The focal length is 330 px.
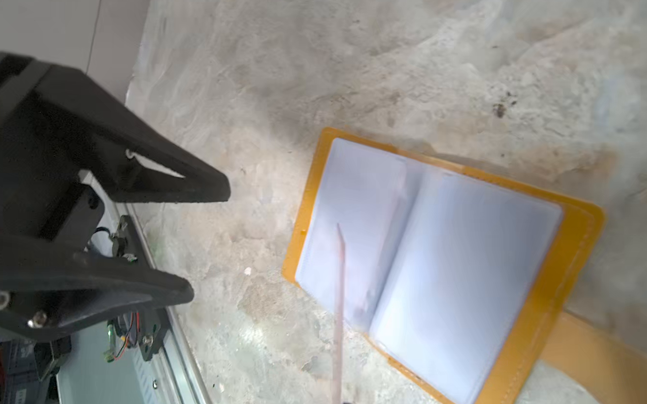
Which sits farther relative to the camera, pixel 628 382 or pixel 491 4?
pixel 491 4

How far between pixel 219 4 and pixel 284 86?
154mm

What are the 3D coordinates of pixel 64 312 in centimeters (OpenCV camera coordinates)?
(-10.9, 4.4, 13.6)

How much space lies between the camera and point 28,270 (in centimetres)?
10.5

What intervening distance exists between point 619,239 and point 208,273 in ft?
1.031

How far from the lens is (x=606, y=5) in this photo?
0.137 meters

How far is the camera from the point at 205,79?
1.207ft

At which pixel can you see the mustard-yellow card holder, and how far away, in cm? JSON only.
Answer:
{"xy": [579, 247], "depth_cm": 12.4}

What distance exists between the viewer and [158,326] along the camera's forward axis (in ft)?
1.218

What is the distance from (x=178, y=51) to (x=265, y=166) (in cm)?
23.7

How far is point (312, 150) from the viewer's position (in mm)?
245

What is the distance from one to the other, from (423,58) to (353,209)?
8.8cm

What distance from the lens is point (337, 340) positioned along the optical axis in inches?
7.60

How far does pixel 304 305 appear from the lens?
0.234 m

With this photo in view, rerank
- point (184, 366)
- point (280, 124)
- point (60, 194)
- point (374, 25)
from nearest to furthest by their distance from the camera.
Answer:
point (60, 194) < point (374, 25) < point (280, 124) < point (184, 366)

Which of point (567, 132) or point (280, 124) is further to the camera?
point (280, 124)

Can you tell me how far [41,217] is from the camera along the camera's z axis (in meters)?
0.150

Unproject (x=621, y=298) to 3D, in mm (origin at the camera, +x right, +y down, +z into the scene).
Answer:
(113, 34, 119)
